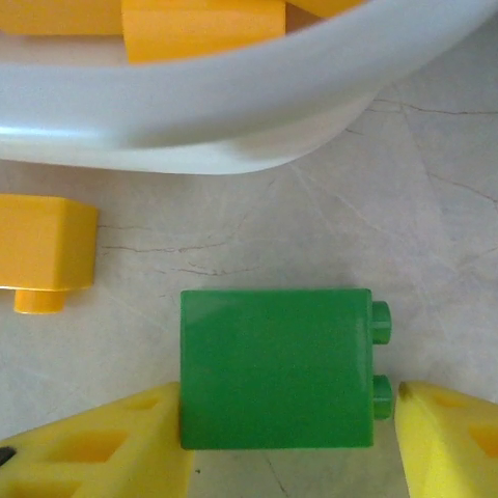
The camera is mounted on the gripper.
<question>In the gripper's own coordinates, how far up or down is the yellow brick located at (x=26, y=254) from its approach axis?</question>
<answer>Just 36 mm up.</answer>
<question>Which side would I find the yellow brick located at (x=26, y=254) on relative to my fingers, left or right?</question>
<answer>Left for the yellow brick located at (x=26, y=254).</answer>
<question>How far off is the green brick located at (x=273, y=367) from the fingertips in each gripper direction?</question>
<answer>That's 5 mm to the left, 17 mm up and 7 mm back.</answer>
